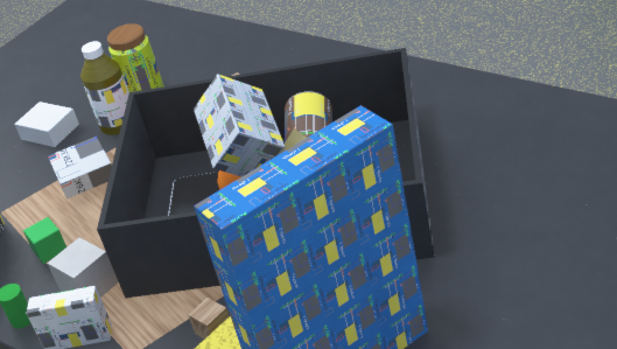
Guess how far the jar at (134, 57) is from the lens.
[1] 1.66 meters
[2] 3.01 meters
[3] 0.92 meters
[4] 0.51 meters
1
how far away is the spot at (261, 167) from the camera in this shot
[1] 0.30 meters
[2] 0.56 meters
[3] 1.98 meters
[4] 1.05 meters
4
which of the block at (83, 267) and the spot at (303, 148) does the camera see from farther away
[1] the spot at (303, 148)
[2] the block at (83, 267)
2
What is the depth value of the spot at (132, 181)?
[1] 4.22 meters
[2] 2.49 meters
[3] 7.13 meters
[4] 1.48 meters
4
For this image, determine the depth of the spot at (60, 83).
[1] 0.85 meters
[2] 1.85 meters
2
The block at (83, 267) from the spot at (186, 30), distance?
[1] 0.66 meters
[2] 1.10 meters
1
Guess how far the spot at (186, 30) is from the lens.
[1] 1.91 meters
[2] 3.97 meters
1
